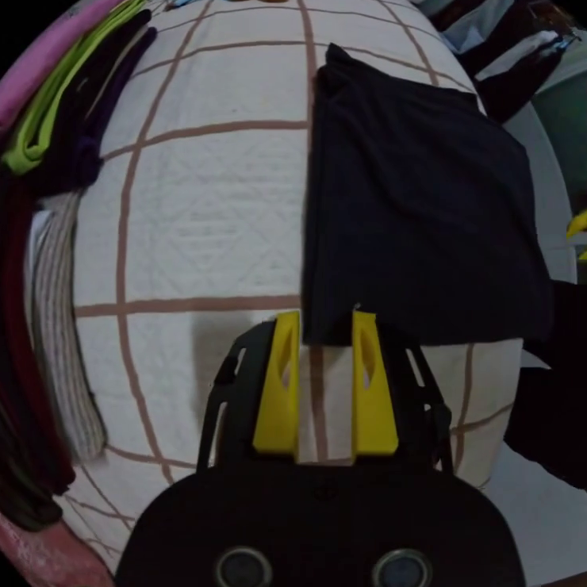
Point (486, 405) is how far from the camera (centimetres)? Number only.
19.8
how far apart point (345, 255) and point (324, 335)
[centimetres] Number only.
6.9
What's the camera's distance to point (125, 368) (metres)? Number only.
0.186
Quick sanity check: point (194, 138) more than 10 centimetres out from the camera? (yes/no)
Yes.
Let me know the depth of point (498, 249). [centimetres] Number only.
17.7
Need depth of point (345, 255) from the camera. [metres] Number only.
0.179
